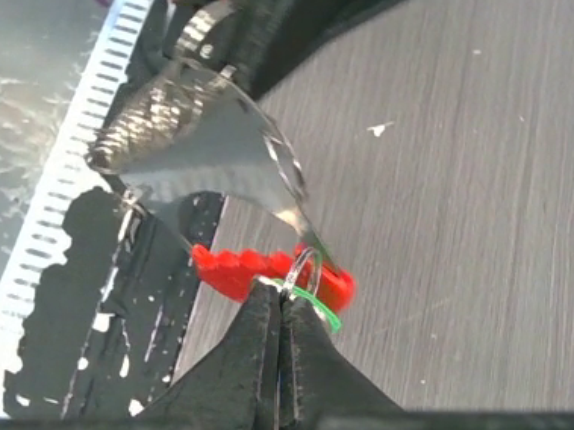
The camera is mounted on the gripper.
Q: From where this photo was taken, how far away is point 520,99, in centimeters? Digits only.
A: 55.6
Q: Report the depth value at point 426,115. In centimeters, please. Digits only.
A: 53.6
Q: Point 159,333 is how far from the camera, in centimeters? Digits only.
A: 44.8
